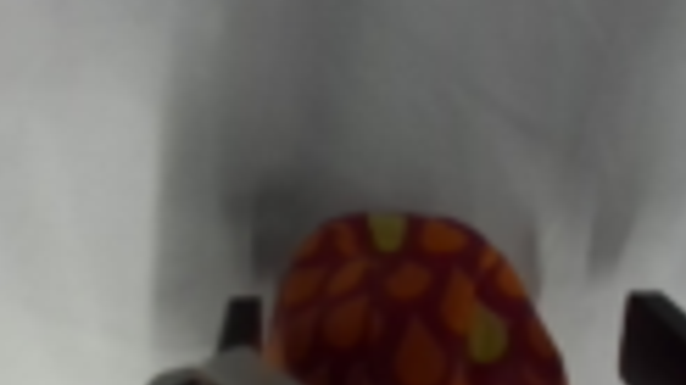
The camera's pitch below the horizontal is 78 degrees.
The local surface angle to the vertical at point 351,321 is 49 degrees.
